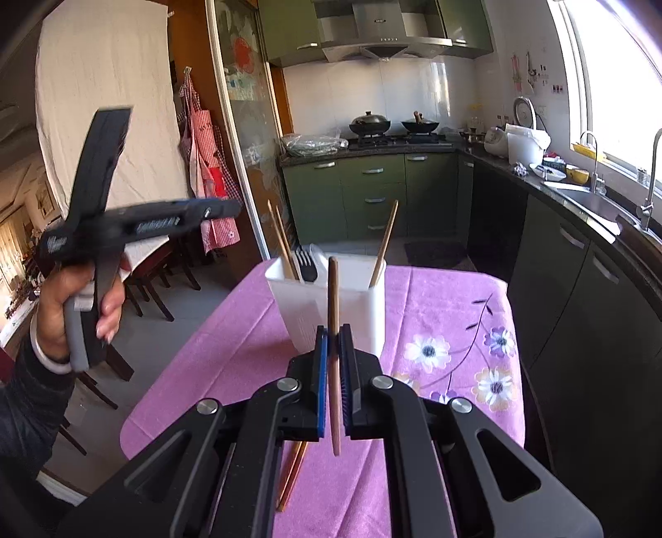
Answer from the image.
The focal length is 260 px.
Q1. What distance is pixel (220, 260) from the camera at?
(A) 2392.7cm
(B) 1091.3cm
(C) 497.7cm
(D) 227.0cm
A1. (D) 227.0cm

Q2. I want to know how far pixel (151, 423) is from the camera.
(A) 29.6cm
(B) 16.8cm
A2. (A) 29.6cm

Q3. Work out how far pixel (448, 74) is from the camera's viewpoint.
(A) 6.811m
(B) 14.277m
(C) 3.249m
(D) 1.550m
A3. (D) 1.550m

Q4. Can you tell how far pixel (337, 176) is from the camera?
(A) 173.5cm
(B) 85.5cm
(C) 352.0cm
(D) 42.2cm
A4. (A) 173.5cm

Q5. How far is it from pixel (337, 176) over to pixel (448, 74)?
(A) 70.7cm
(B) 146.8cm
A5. (B) 146.8cm

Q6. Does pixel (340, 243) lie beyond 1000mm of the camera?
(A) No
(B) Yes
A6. (B) Yes

